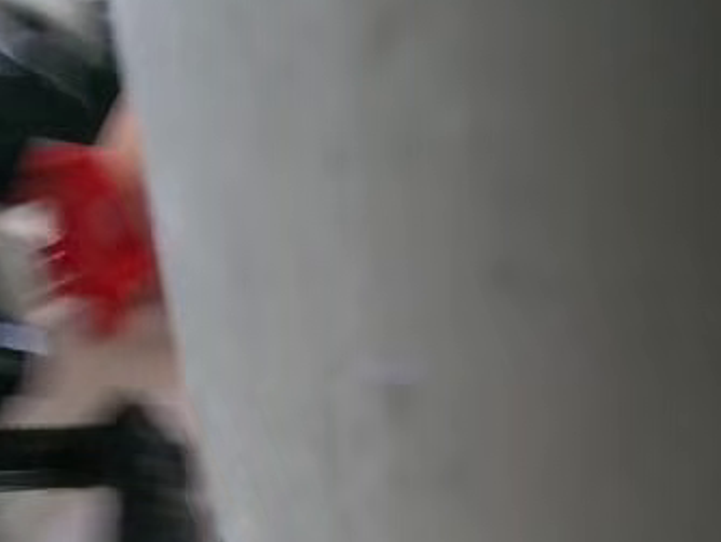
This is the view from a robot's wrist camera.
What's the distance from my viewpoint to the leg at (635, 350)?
4.4 centimeters.
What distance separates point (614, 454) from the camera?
4.6 centimeters.
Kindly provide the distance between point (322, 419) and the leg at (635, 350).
1.9 centimeters.
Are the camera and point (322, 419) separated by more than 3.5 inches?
No.
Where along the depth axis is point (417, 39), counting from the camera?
4.3 centimeters.
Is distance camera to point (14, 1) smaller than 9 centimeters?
No.
